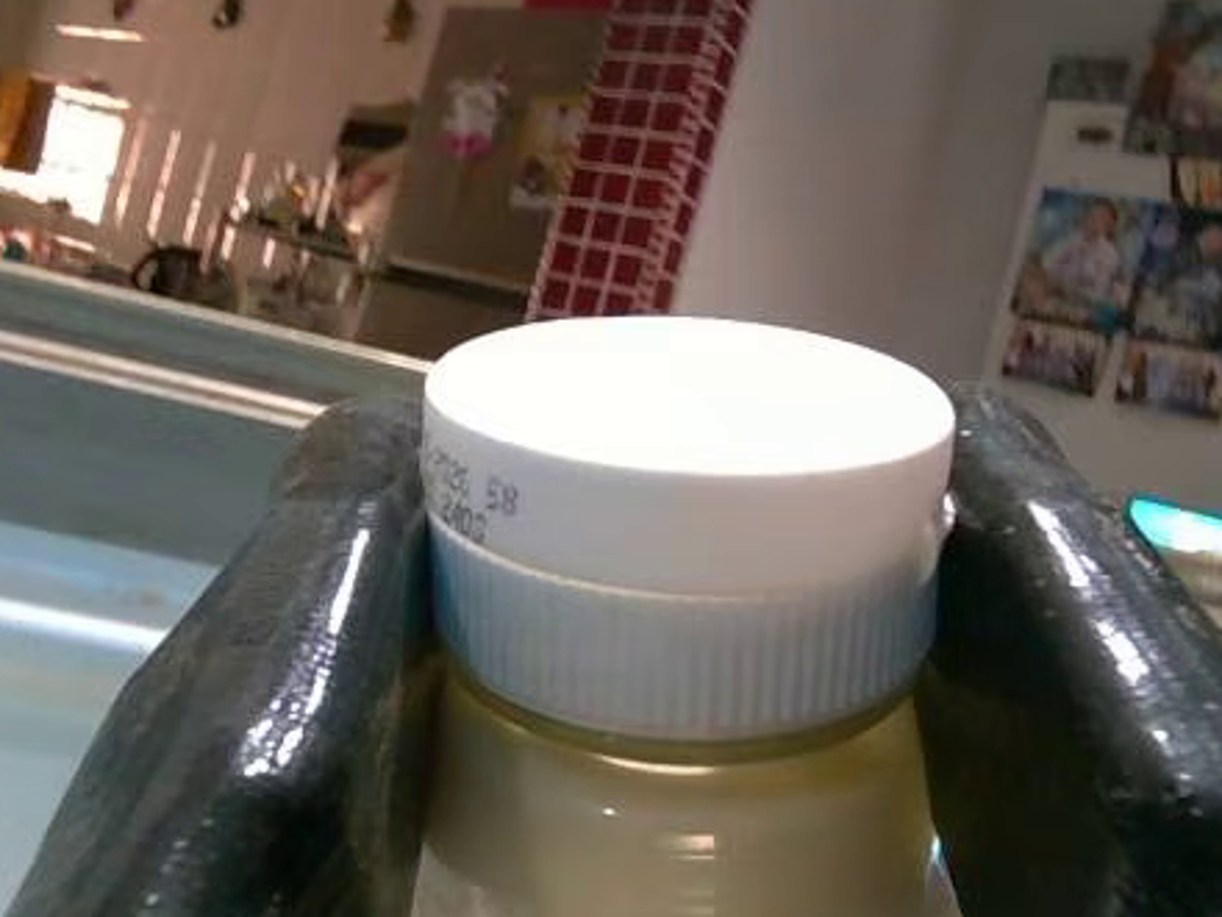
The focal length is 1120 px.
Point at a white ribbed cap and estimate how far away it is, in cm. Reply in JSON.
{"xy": [687, 509], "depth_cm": 6.4}
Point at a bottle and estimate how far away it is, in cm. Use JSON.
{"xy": [681, 857], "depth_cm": 7.0}
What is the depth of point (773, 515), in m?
0.064
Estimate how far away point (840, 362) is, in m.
0.086
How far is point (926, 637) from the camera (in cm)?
7.5
